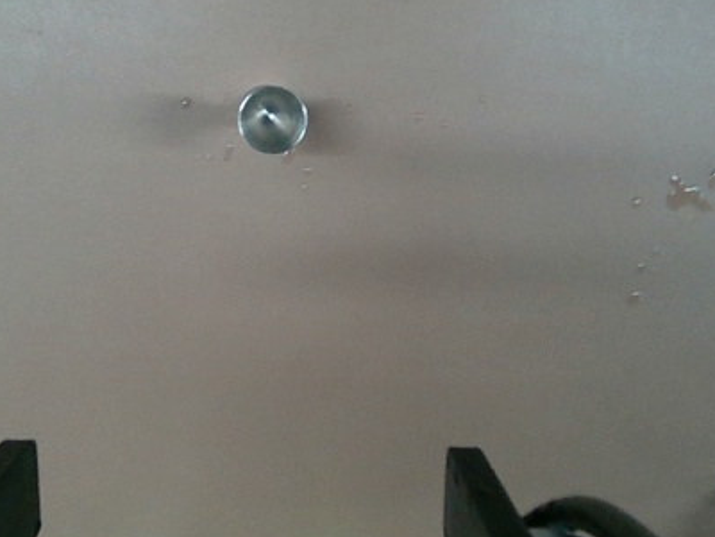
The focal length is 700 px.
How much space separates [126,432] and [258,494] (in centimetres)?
14.5

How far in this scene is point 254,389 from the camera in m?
0.66

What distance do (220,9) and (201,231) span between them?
0.628 ft

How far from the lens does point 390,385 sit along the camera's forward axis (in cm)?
68.2

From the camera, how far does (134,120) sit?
569 millimetres

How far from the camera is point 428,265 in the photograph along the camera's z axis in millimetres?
653

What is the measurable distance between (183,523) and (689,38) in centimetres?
65.5

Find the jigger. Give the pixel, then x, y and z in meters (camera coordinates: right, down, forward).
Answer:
(272,119), at (-0.068, -0.119, 0.544)

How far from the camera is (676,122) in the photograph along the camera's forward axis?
2.139 feet

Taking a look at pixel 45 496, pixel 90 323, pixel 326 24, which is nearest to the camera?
pixel 326 24

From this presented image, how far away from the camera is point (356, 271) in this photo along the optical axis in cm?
64.3

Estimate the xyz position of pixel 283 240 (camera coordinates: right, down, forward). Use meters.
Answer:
(-0.068, -0.025, 0.622)

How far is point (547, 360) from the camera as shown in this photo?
702 mm

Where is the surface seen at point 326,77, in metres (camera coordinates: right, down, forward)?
(-0.027, -0.164, 0.586)

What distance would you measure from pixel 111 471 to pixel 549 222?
1.565 ft

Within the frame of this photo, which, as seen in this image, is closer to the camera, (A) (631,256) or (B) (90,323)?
(B) (90,323)

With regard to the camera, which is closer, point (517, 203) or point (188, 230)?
point (188, 230)

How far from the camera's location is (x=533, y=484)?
2.430ft
